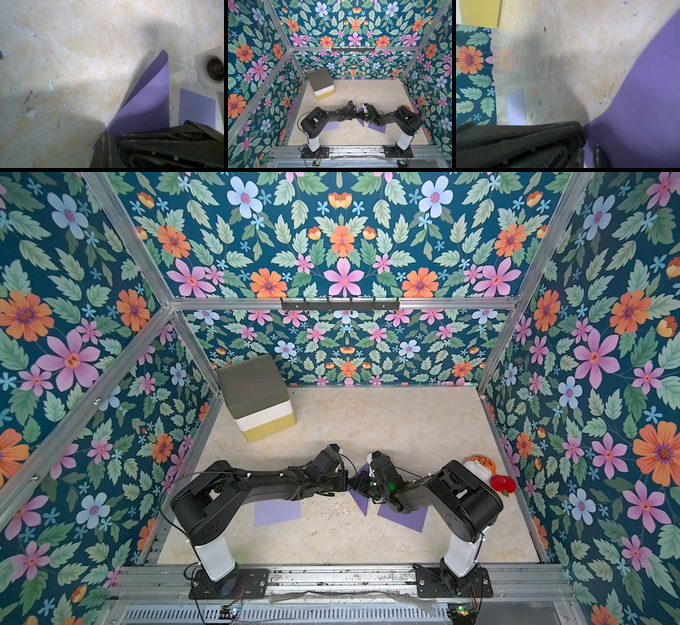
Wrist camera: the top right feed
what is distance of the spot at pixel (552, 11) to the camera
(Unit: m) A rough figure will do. The depth is 0.14 m.
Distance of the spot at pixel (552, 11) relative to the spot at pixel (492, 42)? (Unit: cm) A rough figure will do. Roughly 45 cm in a straight line.
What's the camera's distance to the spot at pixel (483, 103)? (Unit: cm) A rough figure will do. It's 64 cm away.
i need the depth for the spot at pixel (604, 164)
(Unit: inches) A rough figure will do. That's 3 in.
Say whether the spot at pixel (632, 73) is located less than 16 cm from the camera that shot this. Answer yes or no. Yes.
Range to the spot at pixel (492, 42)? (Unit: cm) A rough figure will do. Its depth is about 51 cm.
